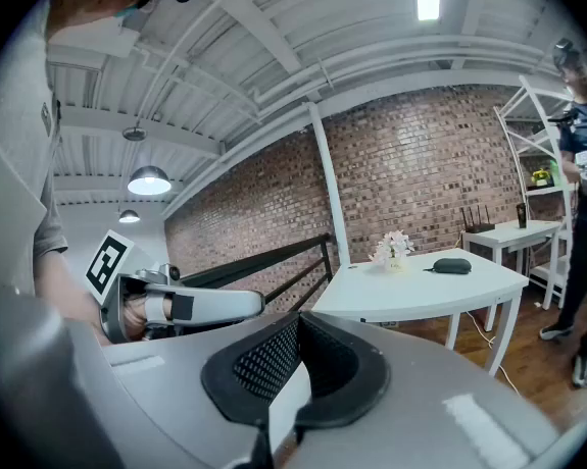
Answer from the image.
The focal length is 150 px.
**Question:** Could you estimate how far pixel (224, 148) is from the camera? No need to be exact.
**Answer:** Pixel (224, 148) appears at a camera distance of 8 ft.

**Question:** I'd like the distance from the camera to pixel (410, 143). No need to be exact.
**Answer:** The estimated depth of pixel (410, 143) from the camera is 4 ft.

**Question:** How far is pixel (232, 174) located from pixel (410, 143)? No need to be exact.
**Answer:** The distance separating pixel (232, 174) and pixel (410, 143) is roughly 8 ft.

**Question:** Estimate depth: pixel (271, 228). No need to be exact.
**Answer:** The camera's distance to pixel (271, 228) comes out to 7 ft.

